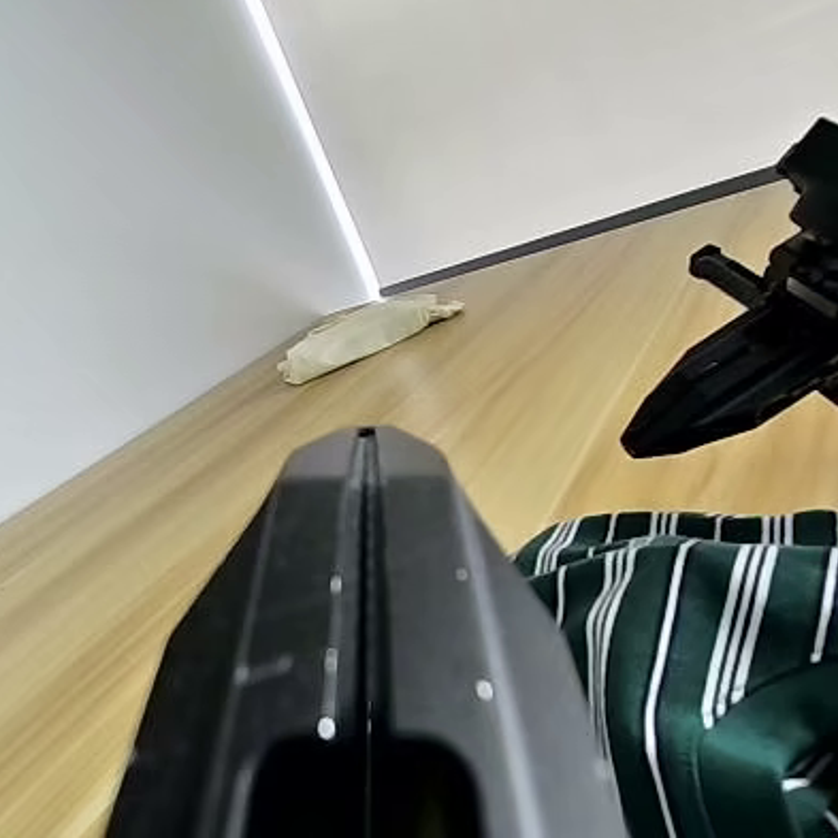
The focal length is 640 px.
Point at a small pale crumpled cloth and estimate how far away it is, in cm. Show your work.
Position in the image: (367, 335)
Edges: (278, 366), (438, 301)
Span in pixels = sqrt((438 - 278)**2 + (366 - 301)**2) = 173 px
Actual span ~ 20.7 cm
Distance = focal length * actual span / span in pixels = 640 * 20.7 / 173 = 76.6 cm
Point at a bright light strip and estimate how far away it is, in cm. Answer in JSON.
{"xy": [271, 52], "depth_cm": 97.3}
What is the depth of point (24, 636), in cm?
42.9
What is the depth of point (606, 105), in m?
0.834
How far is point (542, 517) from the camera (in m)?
0.335
